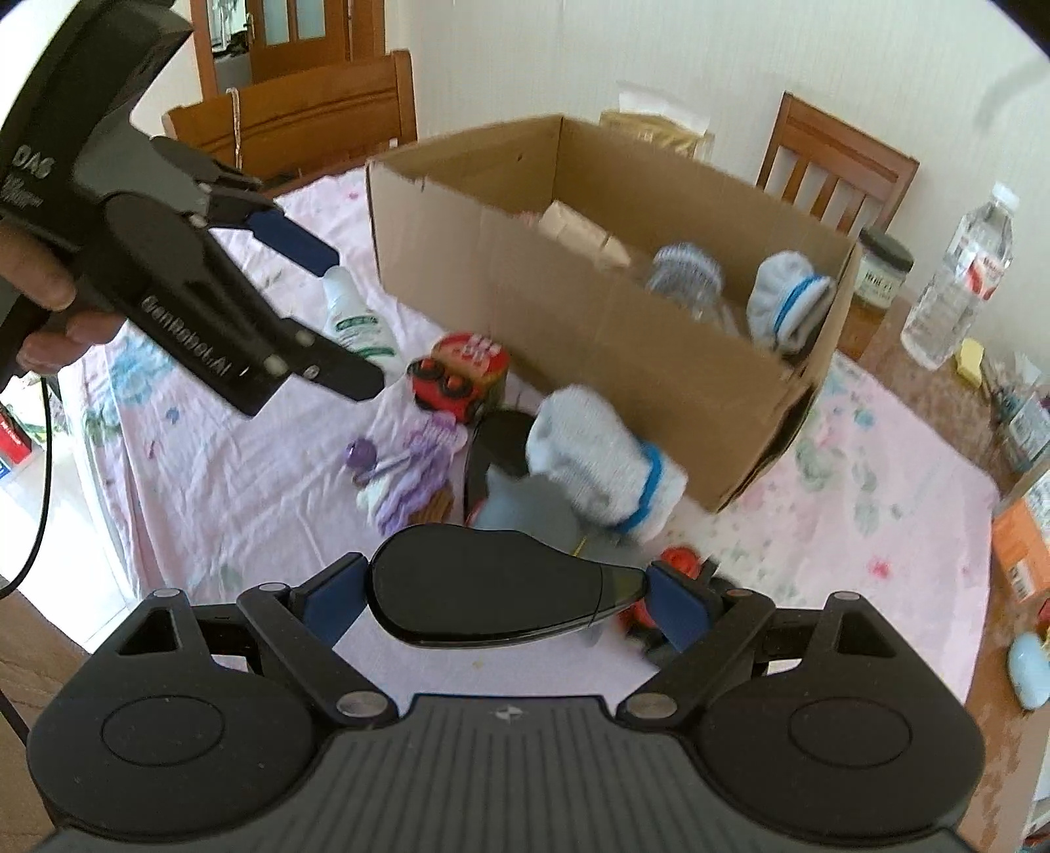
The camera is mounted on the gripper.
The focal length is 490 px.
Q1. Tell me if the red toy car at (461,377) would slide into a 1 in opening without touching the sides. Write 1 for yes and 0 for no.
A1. 0

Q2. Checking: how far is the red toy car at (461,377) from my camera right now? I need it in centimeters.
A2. 26 cm

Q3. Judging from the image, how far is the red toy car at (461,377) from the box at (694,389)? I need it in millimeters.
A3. 121 mm

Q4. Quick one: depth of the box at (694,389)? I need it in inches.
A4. 8 in

